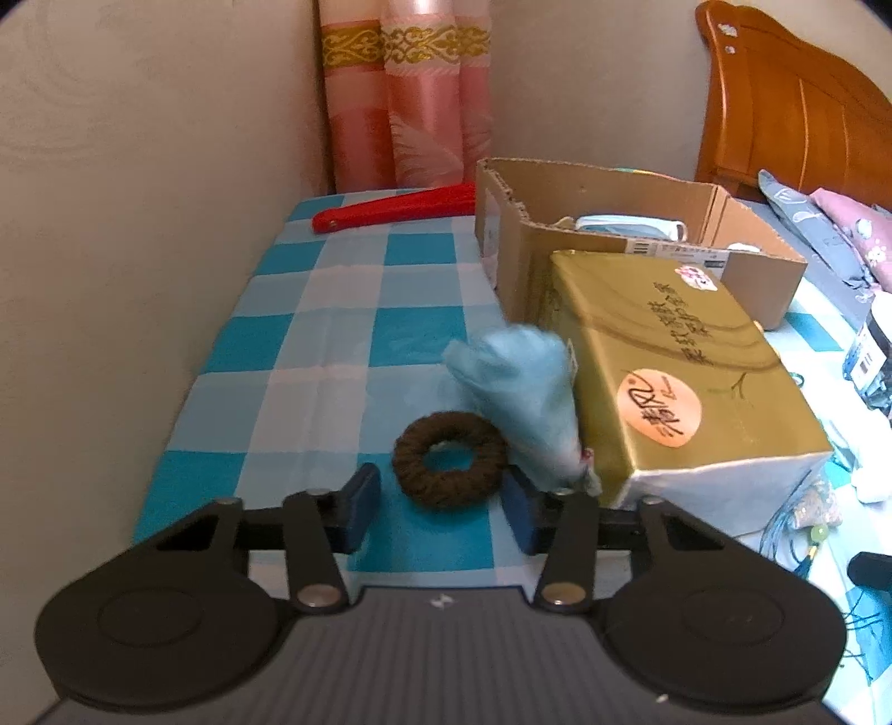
Taking the brown scrunchie seen at (435, 489) as reference, the round orange sticker seen at (655, 401) appears on the right side in the photo.
Given the location of the cardboard box seen at (692, 414), the move that brings the round orange sticker seen at (655, 401) there in camera terms is 0.5 in right, 0.2 in down and 0.2 in back.
